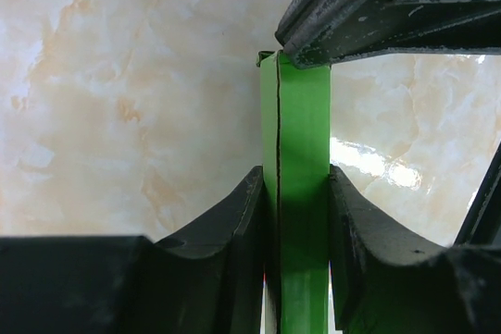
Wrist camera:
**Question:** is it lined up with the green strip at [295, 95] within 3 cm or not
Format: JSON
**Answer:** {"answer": false}

